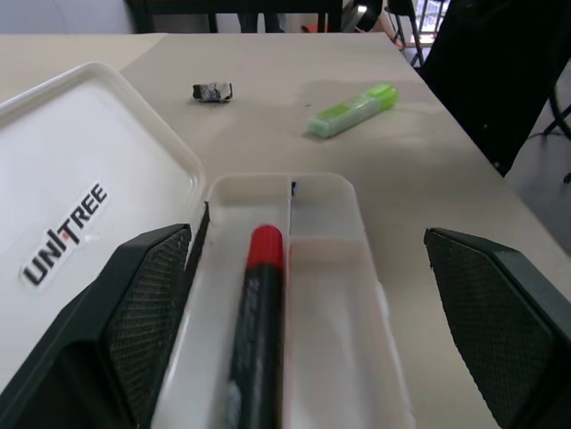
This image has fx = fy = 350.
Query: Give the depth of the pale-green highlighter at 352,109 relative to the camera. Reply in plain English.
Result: Seen from the camera, the pale-green highlighter at 352,109 lies at a depth of 11.8 inches.
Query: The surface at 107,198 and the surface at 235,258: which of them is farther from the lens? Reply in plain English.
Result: When the surface at 107,198 and the surface at 235,258 are compared by camera distance, the farther is the surface at 235,258.
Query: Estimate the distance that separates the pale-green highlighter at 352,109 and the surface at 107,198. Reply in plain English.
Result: The actual distance between the pale-green highlighter at 352,109 and the surface at 107,198 is close to 8.8 inches.
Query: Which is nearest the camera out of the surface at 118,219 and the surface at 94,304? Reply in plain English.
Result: The surface at 118,219 and the surface at 94,304 differ in depth, and the closer of them is the surface at 94,304.
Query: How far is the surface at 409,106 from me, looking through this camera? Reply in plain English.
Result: Seen from the camera, the surface at 409,106 lies at a depth of 13.1 inches.
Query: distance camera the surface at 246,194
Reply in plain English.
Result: The scene depth at the surface at 246,194 is 8.1 inches.
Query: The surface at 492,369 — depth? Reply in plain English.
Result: The surface at 492,369 is at a depth of 2.8 inches.
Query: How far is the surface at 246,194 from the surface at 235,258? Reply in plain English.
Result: Going straight from the surface at 246,194 to the surface at 235,258 covers 2.0 inches.
